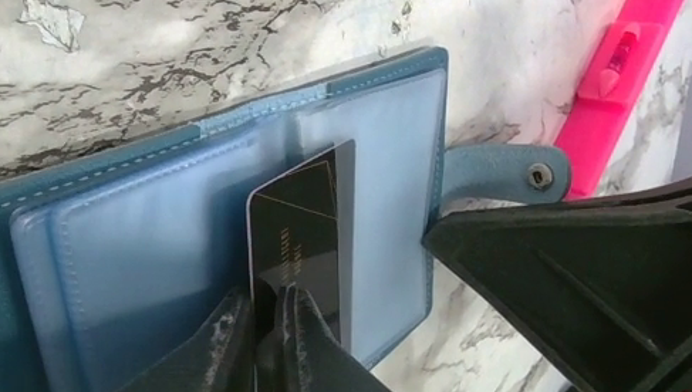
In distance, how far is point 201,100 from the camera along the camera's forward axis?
0.455 feet

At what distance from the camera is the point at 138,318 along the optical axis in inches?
4.96

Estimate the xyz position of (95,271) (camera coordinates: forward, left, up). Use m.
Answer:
(0.116, 0.049, -0.015)

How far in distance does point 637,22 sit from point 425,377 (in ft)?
0.696

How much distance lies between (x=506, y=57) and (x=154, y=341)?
0.590 feet

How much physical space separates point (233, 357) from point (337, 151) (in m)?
0.077

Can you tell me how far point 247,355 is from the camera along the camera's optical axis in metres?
0.112

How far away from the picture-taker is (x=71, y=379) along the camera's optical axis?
0.117m

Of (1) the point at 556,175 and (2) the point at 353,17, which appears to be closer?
(2) the point at 353,17

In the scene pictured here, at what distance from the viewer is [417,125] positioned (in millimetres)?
198

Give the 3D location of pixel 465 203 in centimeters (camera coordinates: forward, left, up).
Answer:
(24.3, -4.6, -0.3)

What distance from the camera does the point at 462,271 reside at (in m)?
0.212

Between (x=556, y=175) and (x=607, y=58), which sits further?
(x=607, y=58)

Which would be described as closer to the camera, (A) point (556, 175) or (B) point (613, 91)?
(A) point (556, 175)

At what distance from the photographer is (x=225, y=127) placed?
5.56 inches

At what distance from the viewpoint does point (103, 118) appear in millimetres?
121

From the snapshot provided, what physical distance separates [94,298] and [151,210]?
21 millimetres

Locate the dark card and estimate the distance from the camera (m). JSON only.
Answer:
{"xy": [304, 223], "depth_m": 0.154}

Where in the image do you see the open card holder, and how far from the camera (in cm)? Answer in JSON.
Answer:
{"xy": [115, 257], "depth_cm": 11.8}
